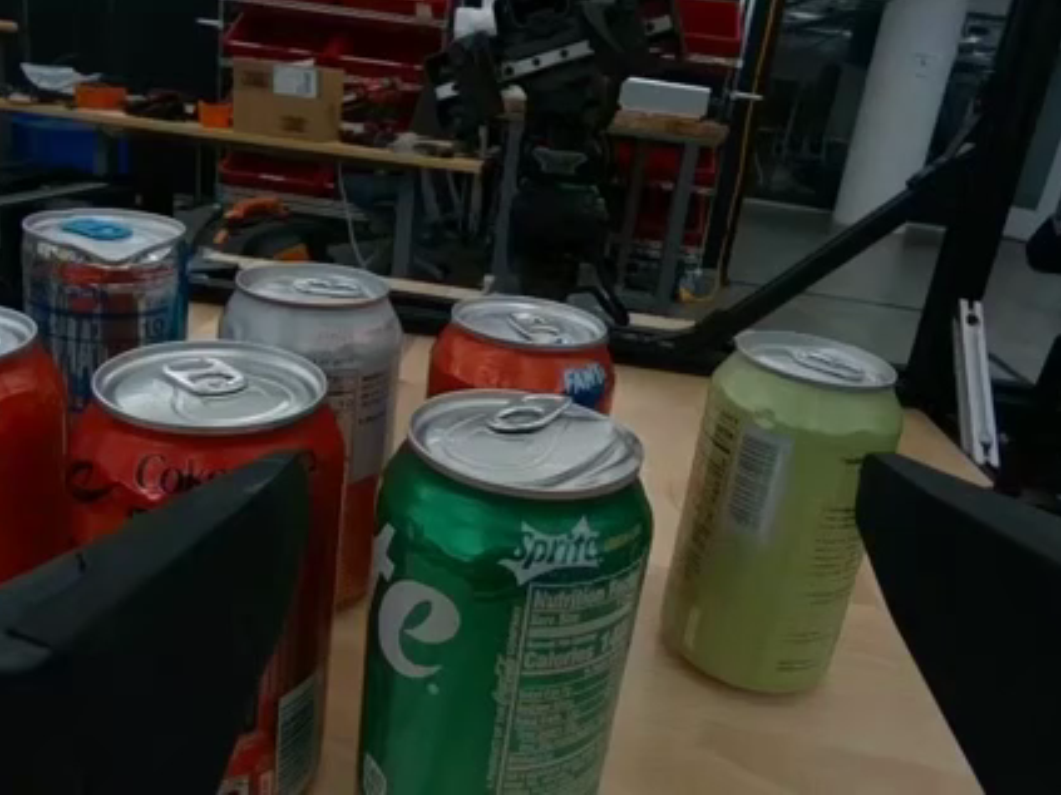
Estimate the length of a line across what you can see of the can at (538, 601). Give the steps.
True size ≈ 6.1 cm
Edges: (376, 586), (635, 610)
Size in the image = √((635 - 376)² + (610 - 586)²) = 260 px
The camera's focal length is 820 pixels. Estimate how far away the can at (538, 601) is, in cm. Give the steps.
Distance from the camera = focal length × true size / size in the image = 820 × 6.1 / 260 = 19.2 cm
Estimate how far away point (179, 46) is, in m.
3.647
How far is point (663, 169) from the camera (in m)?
3.400
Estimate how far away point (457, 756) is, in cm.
19.4
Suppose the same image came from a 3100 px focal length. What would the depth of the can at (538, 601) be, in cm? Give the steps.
Distance from the camera = focal length × true size / size in the image = 3100 × 6.1 / 260 = 72.7 cm
